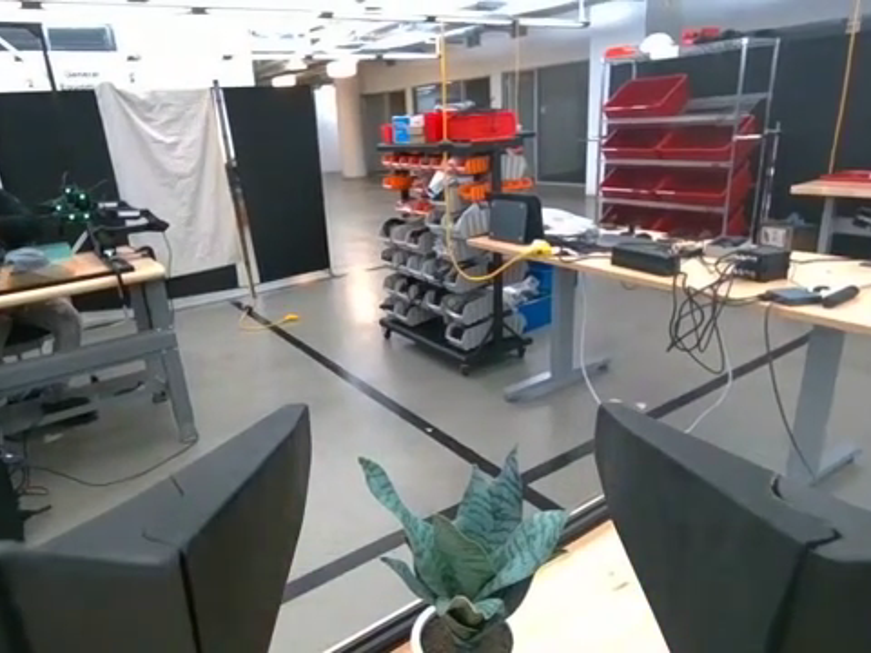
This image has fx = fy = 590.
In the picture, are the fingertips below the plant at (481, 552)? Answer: no
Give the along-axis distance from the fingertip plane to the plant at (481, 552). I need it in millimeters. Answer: 266 mm
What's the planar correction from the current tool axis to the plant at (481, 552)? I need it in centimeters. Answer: right 4.8 cm, down 25.5 cm
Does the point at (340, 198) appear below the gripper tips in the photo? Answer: no
